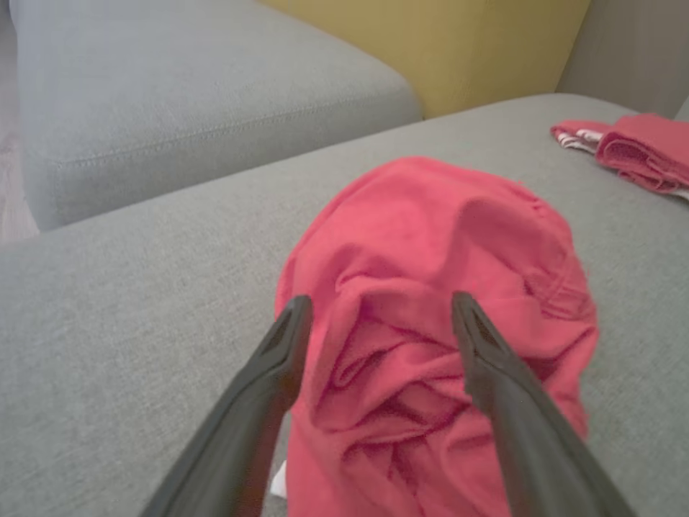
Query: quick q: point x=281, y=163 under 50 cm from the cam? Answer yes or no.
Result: Yes
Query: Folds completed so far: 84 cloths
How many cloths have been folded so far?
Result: So far, 84 cloths have been folded.
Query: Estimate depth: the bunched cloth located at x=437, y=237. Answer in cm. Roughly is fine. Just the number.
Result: 12
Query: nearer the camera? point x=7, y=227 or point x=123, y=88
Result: point x=123, y=88
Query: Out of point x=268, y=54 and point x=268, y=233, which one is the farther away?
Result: point x=268, y=54
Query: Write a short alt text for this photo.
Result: Gripper over crumpled red cloth on a grey sofa
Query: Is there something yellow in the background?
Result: Yes, there is.
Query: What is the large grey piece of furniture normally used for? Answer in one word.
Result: Sitting
